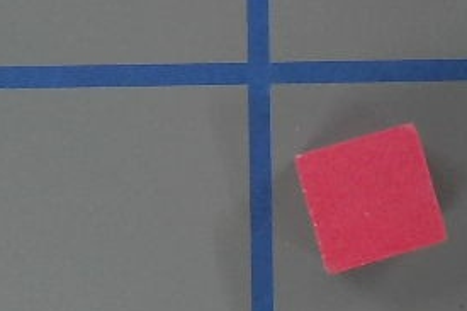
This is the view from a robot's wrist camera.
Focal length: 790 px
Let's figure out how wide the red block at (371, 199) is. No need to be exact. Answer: 5 centimetres
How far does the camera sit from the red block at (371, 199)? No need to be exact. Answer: 31 centimetres
